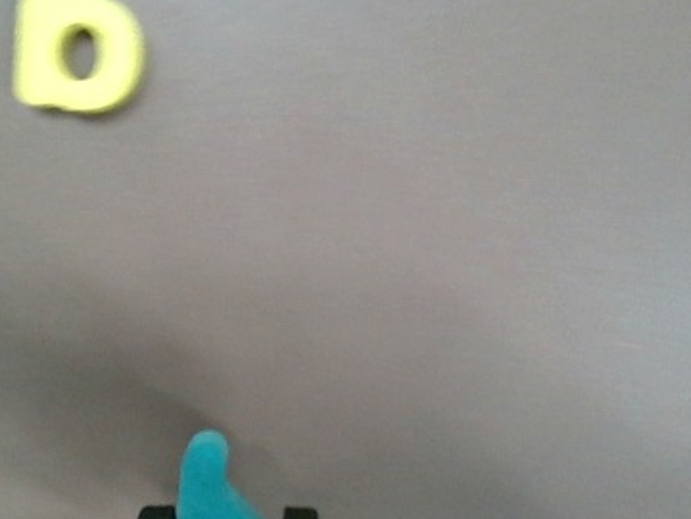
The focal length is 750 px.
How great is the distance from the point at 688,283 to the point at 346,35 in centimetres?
10.0

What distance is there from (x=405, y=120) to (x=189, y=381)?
8.0 cm

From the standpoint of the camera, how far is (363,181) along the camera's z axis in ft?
0.569

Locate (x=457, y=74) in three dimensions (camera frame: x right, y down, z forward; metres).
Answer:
(0.025, -0.042, 0.172)

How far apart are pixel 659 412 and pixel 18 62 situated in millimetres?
173

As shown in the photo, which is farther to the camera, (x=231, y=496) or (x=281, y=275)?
(x=281, y=275)

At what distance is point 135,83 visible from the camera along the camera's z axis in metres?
0.164

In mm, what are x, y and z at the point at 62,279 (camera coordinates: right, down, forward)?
(-67, 5, 169)

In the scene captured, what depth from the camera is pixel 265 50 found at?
0.549 feet

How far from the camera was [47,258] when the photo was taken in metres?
0.168

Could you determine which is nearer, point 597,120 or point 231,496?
point 231,496

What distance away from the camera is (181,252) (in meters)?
0.171

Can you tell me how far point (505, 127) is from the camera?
175 millimetres

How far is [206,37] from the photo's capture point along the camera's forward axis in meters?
0.165

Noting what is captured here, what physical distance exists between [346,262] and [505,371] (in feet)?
0.156

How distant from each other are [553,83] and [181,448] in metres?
0.123

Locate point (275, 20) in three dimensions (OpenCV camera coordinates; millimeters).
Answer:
(-16, -53, 167)

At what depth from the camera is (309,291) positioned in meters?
0.176

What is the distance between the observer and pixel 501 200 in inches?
6.98
